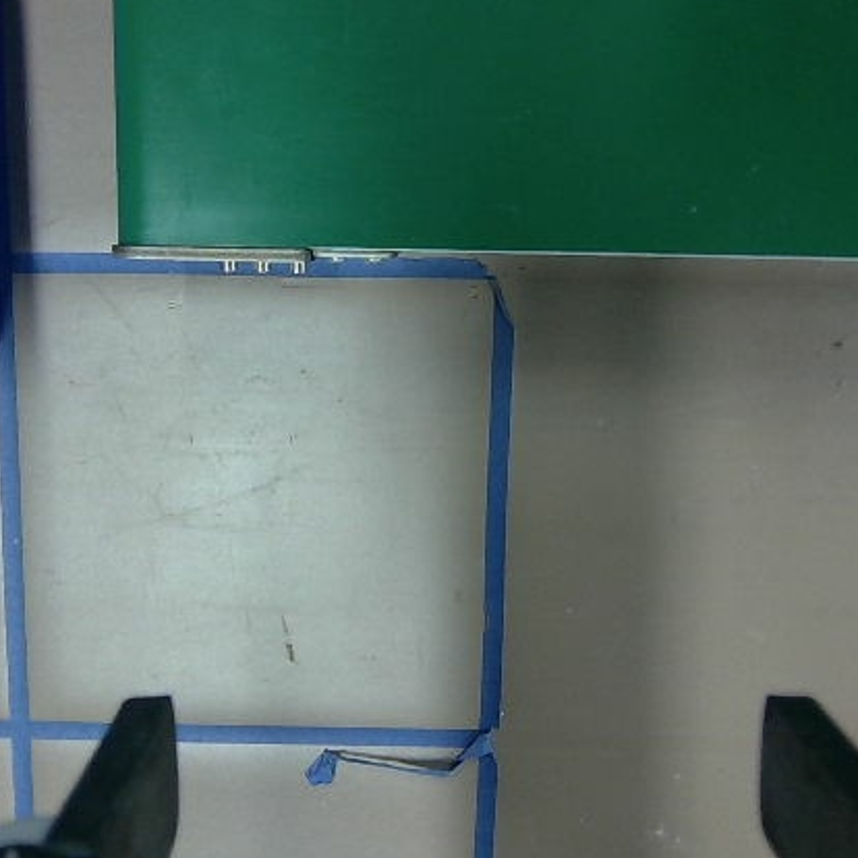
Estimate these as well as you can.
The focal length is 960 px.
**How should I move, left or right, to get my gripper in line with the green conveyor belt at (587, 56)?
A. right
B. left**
A.

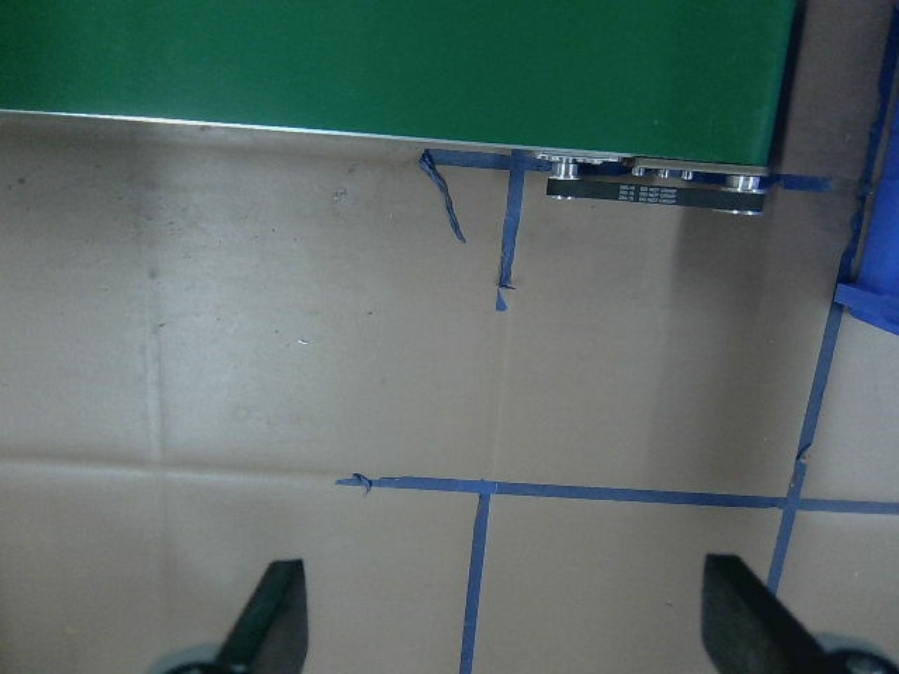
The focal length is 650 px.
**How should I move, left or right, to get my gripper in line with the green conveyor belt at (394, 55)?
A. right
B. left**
B.

